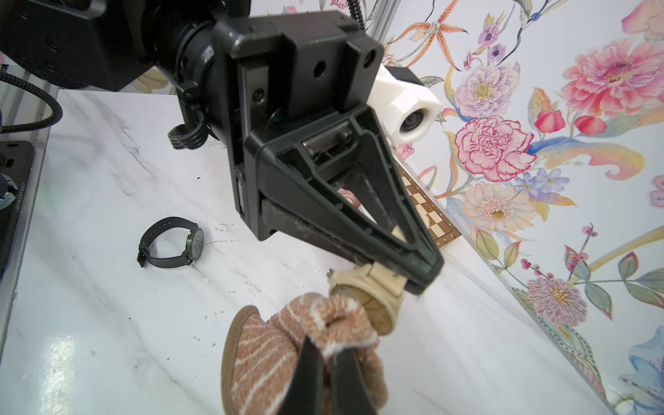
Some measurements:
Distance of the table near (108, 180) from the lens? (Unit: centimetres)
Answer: The camera is 35.1cm from the table near (108, 180).
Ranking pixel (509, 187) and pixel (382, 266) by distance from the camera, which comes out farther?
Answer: Pixel (509, 187).
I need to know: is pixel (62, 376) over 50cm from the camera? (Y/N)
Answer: N
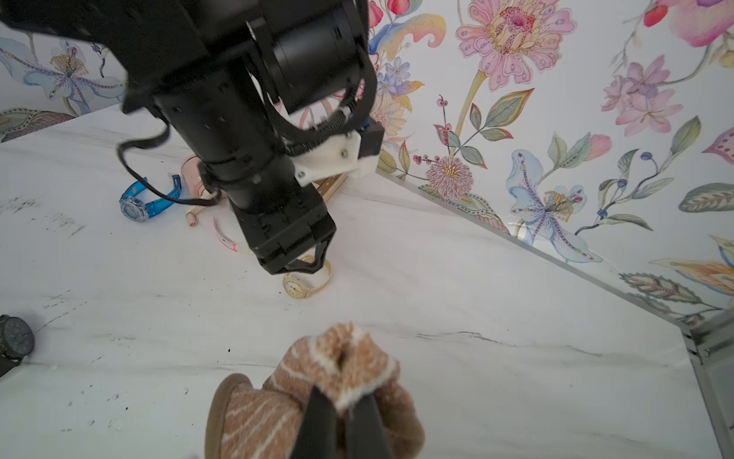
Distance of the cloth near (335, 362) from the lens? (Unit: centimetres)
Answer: The camera is 8.7cm from the cloth near (335, 362).
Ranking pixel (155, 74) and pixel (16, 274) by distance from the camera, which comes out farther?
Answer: Pixel (16, 274).
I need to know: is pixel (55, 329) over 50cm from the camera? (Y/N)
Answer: N
